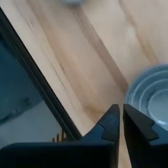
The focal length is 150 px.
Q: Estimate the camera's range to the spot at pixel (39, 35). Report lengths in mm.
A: 214
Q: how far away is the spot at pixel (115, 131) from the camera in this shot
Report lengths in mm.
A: 65
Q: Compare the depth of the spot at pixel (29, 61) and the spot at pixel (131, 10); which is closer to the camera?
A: spot at pixel (131, 10)
